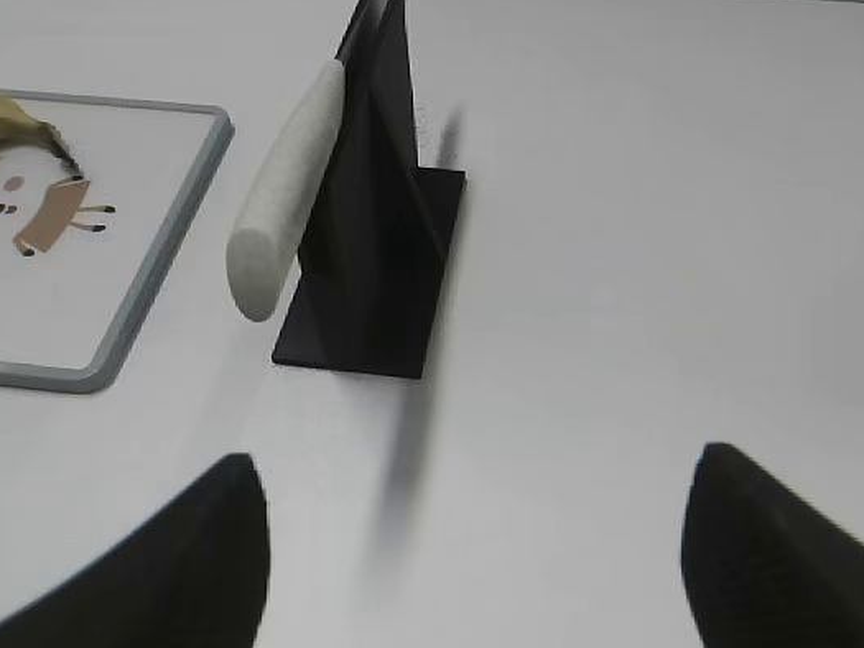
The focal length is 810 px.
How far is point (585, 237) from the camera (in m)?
0.470
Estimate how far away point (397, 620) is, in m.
0.337
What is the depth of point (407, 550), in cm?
35.5
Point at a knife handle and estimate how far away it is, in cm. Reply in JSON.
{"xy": [275, 214], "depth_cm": 27.2}
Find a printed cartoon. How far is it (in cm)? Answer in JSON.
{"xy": [4, 185], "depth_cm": 48.6}
